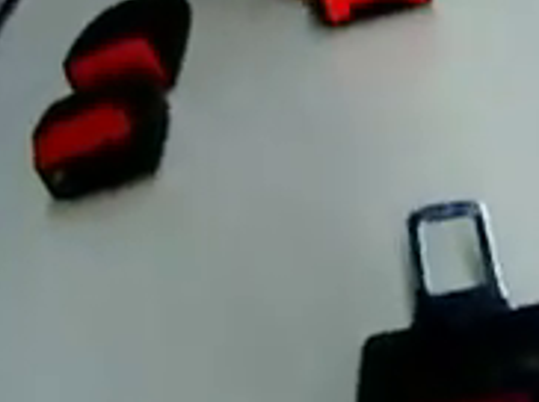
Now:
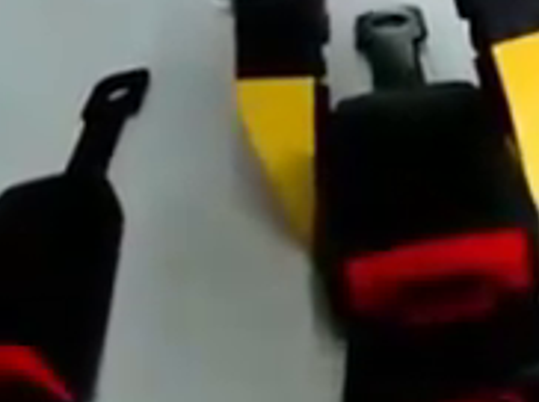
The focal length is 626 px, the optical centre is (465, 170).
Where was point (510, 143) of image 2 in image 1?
out of view
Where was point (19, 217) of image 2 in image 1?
[127, 7]
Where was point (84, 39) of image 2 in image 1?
out of view
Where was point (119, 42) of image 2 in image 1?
out of view
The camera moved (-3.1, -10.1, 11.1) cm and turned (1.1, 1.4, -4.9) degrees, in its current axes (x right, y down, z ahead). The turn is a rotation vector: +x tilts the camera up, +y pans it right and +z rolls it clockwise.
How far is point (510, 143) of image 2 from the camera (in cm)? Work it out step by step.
Match in image 1: out of view, so can't triangulate
Depth ≈ 16.4 cm
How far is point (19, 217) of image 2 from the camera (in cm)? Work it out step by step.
Match in image 1: (127, 7)
Lens distortion: too large to triangulate
Depth ≈ 14.8 cm
